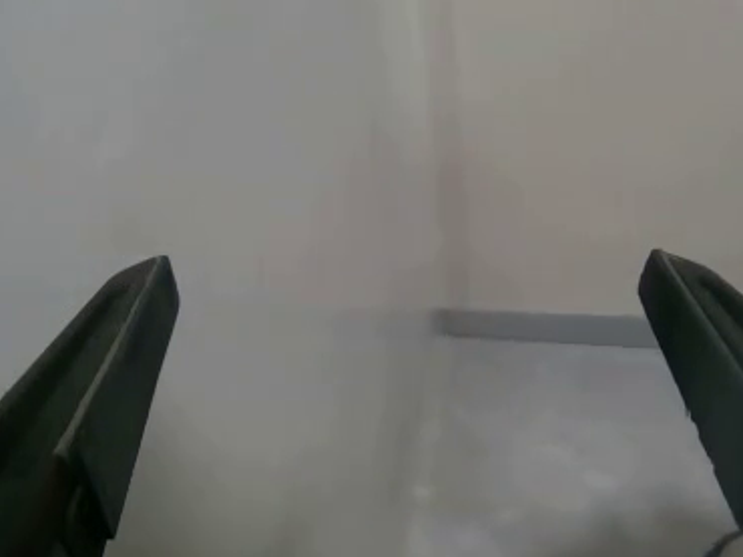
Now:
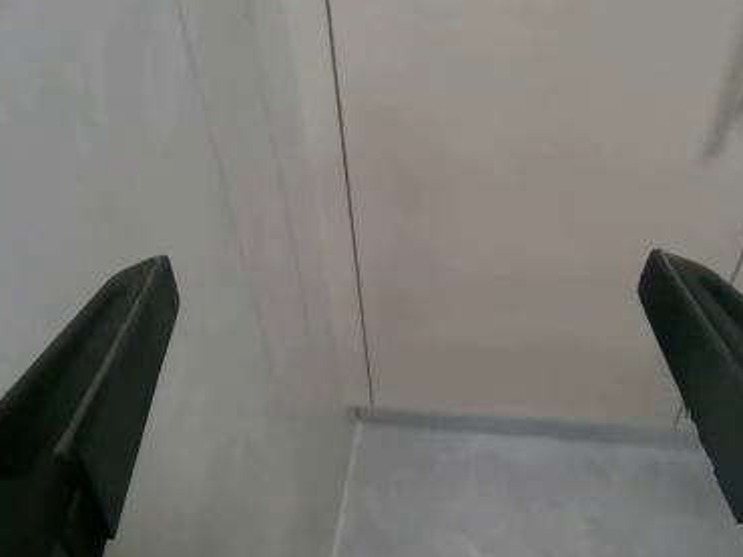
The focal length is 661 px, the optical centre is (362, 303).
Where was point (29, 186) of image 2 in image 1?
out of view
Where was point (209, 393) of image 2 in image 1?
[311, 184]
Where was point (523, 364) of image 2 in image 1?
[627, 251]
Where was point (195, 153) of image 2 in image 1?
out of view
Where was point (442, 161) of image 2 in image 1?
[547, 2]
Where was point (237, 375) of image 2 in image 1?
[337, 185]
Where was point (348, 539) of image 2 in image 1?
[436, 444]
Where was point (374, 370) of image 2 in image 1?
[466, 263]
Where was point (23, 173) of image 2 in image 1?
out of view
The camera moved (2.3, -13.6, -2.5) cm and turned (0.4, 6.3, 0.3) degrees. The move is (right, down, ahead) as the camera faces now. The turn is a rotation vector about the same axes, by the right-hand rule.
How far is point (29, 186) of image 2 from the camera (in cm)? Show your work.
In image 1: out of view, so can't triangulate
Depth by eye ≈ 27.0 cm
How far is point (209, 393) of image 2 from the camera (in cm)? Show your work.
In image 1: (311, 184)
Lens distortion: small
Without the rotation = (311, 184) rotated by (-0.4, -6.3, -0.3) degrees = (236, 188)
Shift in y = 188 - 393 = -205 px
Pixels from centre = 188 - 303 = -115 px
Depth = (focal length × move down - pixels from centre × move ahead) / shift = (661 × (-13.6) - (-115) × (-2.5)) / (-205) = (-8989.6 - 287.5) / (-205) = -9277.1 / (-205) = 45.3 cm
